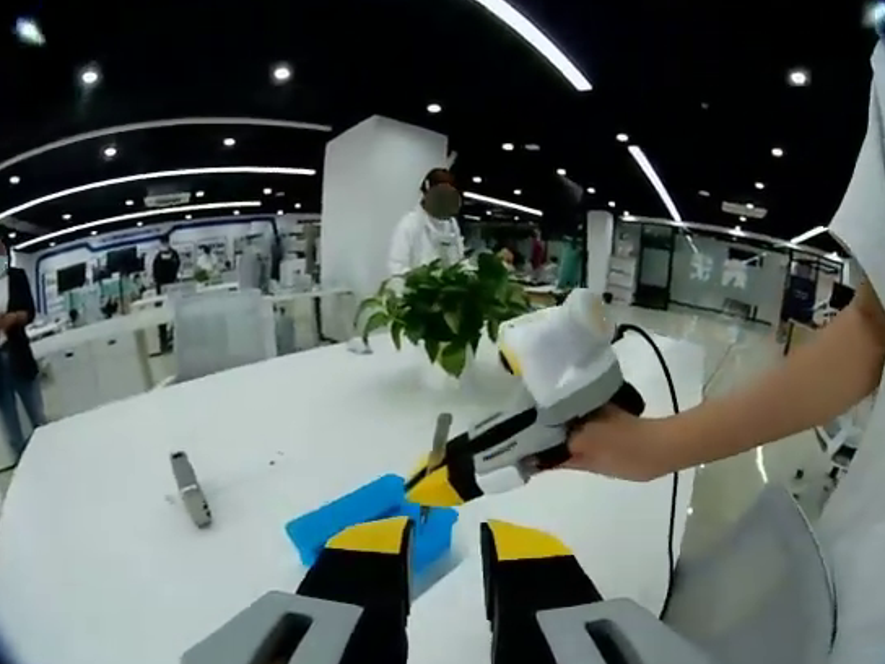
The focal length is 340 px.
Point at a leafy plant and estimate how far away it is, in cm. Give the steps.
Position in the image: (444, 305)
Opposite edges: (407, 273), (477, 348)
Size in the image = sqrt((477 - 407)^2 + (348 - 273)^2) = 103 px
Real size ≈ 23.0 cm
Depth = focal length * real size / size in the image = 340 * 23.0 / 103 = 75.9 cm
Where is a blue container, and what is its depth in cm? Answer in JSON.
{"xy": [376, 500], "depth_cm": 41.6}
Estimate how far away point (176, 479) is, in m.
0.33
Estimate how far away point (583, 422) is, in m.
0.22
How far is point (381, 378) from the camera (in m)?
0.90
